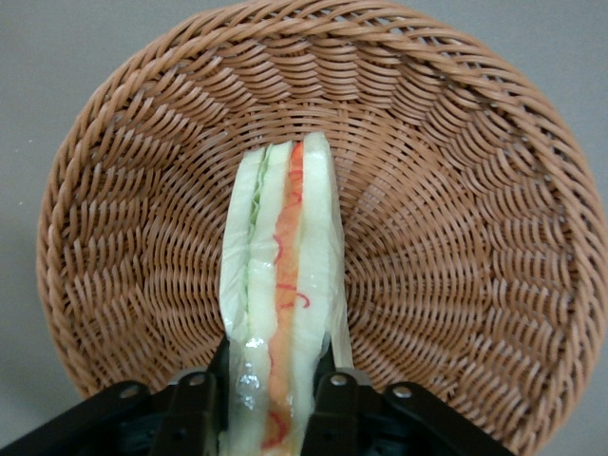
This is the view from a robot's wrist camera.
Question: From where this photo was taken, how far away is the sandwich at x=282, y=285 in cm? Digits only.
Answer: 14.3

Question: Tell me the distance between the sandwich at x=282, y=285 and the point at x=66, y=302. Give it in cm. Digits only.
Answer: 14.7

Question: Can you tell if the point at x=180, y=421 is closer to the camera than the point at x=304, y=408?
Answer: Yep

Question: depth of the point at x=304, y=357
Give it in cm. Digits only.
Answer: 13.5

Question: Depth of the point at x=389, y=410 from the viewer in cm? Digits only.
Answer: 10.6

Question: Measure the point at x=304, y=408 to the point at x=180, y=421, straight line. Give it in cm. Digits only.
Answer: 5.2

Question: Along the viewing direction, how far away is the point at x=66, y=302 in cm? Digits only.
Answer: 21.1

